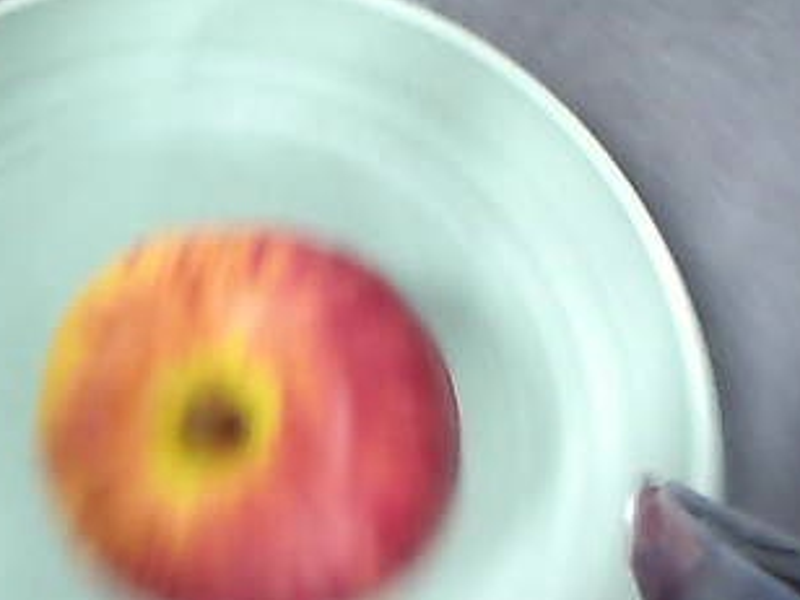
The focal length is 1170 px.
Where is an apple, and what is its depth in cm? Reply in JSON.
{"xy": [250, 435], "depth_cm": 17.0}
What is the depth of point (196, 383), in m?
0.173
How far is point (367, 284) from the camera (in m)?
0.174
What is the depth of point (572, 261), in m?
0.228
